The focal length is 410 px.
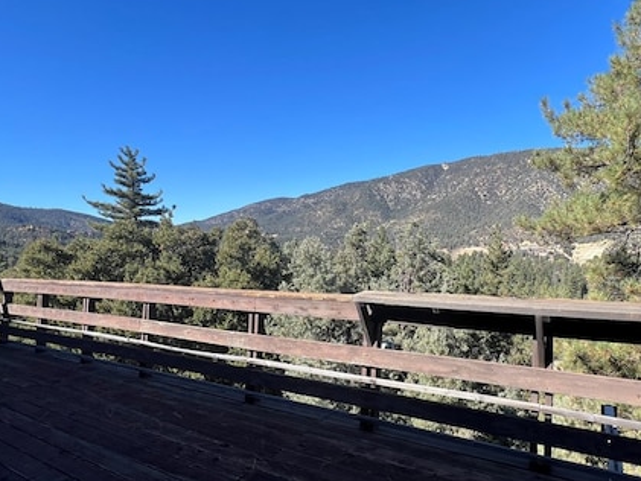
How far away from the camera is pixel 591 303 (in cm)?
199

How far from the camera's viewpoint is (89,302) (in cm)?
465

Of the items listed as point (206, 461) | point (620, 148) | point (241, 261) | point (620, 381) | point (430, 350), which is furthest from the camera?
point (241, 261)

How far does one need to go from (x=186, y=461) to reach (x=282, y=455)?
0.53 m

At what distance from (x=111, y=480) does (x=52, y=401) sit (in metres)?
1.64

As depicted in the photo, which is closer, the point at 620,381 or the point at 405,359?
the point at 620,381

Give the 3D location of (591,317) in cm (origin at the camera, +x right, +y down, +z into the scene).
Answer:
(122, 35, 168)

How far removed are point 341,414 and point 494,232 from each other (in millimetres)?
24951

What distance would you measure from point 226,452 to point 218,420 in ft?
1.73

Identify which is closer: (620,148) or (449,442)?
(449,442)

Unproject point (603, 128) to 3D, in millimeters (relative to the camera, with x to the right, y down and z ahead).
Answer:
(3945, -1543, 5388)

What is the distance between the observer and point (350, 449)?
7.82 ft

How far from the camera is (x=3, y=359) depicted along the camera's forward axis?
4.91 meters

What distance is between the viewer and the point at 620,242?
5996 mm

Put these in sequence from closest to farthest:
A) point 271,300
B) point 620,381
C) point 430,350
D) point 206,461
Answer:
point 620,381, point 206,461, point 271,300, point 430,350

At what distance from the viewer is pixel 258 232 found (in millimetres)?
43119

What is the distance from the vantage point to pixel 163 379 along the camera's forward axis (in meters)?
3.93

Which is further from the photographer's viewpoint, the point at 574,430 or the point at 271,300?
the point at 271,300

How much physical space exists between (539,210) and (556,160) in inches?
34.0

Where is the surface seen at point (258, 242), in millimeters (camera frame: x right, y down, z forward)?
(-5141, 423, 37881)

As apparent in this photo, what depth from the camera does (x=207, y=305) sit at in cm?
341

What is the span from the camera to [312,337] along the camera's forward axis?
73.5 ft

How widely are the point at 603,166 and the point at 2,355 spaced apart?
818 centimetres
